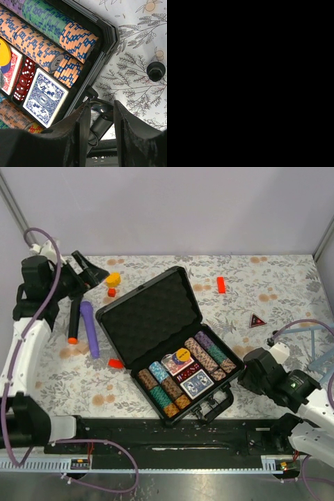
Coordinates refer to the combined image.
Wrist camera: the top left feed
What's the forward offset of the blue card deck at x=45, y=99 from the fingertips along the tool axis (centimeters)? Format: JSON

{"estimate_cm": 6.1}

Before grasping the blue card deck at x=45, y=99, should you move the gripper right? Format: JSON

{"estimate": false}

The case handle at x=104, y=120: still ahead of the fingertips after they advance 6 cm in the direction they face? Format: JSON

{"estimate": false}

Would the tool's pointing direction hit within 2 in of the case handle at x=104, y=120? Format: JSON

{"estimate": false}

